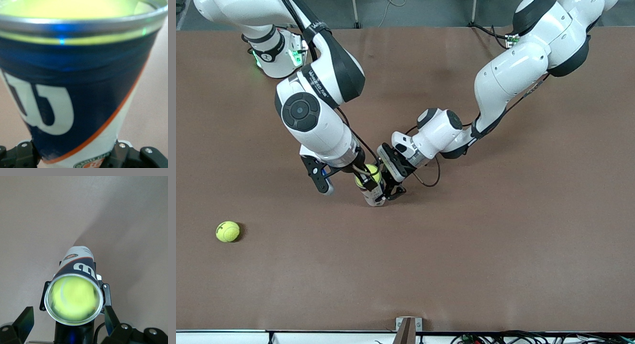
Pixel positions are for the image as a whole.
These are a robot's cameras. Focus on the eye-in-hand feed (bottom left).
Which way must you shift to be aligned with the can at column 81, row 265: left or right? Right.
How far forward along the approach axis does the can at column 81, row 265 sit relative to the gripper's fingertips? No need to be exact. Roughly 2 centimeters.
